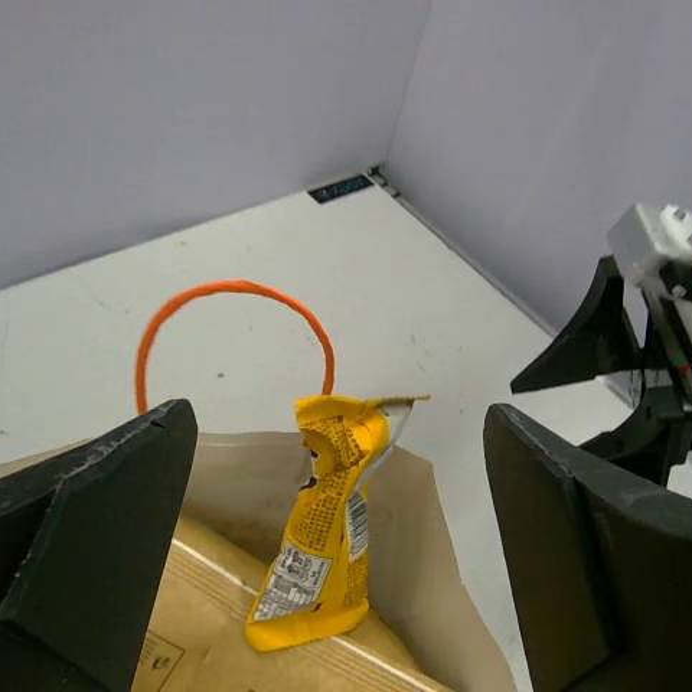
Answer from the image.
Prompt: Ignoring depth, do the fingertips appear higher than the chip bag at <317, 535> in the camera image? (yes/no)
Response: Yes.

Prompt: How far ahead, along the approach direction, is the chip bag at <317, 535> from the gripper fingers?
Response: Around 1 centimeter to go.

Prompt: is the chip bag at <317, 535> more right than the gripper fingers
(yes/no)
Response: no

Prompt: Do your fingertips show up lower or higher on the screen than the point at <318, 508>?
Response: In the photo, the fingertips appear higher than the point at <318, 508>.

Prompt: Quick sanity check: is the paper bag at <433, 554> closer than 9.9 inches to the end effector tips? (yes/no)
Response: yes

